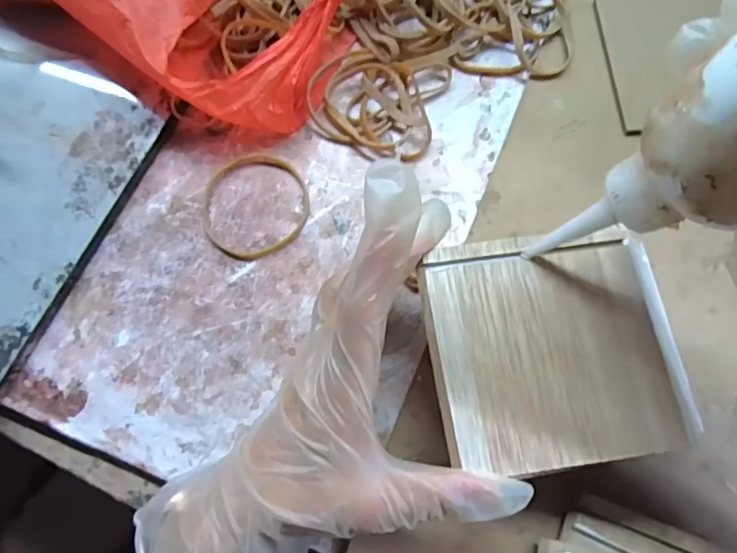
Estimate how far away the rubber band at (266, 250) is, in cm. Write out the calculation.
Endpoints: (202, 207), (309, 207)
Physical size: about 6.7 cm
Size in pixels = 309 - 202 = 107 px
Focal length: about 510 px
Depth = focal length * physical size / size in pixels = 510 * 6.7 / 107 = 31.9 cm
